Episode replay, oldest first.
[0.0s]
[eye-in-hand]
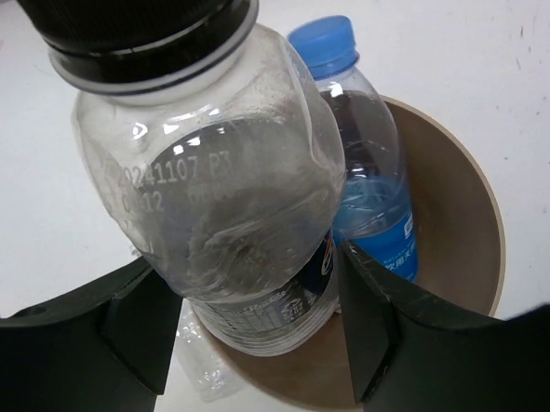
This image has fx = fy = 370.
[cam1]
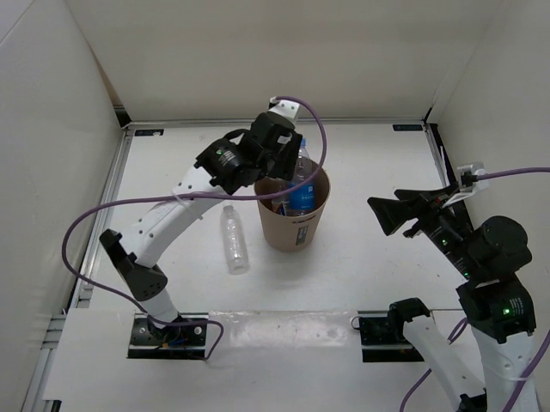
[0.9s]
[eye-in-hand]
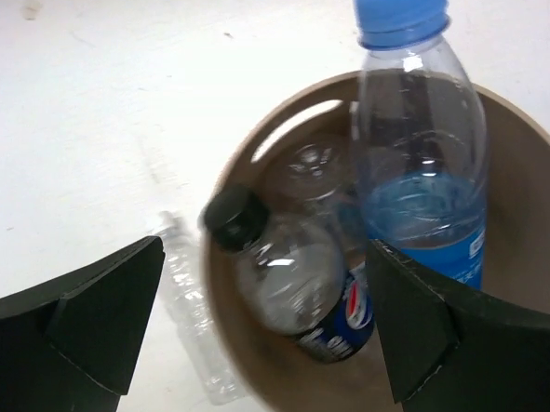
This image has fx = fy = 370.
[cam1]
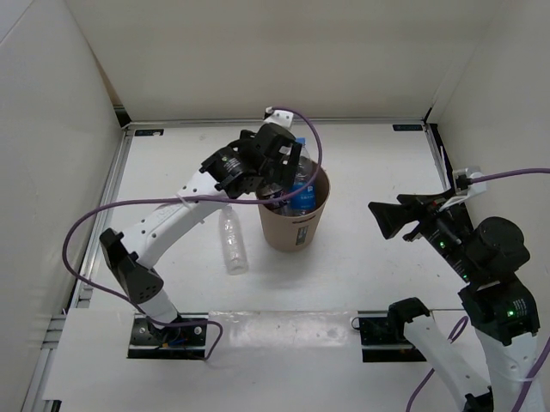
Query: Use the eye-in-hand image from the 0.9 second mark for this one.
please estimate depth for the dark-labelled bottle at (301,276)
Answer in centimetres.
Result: 18.4
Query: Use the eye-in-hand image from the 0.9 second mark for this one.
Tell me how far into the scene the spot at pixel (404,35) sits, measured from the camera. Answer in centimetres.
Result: 13.3
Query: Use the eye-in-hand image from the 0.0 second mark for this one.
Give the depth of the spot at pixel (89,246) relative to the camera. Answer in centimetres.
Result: 46.4
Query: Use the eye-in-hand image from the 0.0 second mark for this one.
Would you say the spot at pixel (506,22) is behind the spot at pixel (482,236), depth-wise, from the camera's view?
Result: yes
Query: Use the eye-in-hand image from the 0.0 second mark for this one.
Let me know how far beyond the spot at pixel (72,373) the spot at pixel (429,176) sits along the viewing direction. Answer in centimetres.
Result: 18.4
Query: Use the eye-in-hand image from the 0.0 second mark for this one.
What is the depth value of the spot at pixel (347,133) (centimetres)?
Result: 19.0
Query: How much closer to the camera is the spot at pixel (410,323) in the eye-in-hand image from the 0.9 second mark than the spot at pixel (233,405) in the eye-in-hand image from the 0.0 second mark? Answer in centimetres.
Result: 34.9
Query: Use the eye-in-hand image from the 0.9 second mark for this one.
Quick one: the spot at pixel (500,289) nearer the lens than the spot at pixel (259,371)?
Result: no
